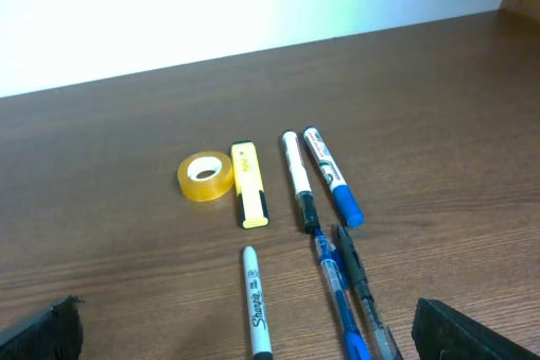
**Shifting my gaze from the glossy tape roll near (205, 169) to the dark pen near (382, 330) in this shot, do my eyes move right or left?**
right

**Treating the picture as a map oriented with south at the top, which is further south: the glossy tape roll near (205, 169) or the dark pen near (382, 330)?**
the glossy tape roll

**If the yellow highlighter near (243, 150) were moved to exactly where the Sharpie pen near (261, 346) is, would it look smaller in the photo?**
no

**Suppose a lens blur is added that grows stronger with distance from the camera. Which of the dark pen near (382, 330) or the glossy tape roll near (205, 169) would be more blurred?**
the glossy tape roll

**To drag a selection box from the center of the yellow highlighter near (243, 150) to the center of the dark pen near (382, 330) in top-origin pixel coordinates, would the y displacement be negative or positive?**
positive

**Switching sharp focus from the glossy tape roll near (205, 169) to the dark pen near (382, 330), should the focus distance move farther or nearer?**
nearer

